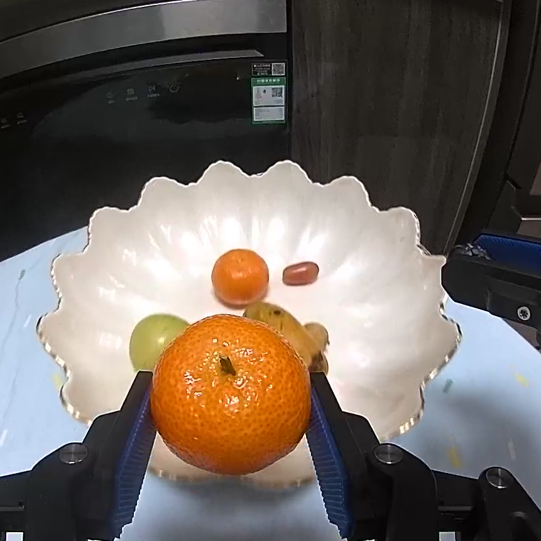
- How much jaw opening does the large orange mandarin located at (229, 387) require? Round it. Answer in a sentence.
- The span of the large orange mandarin located at (229, 387) from edge to edge is 4 centimeters.
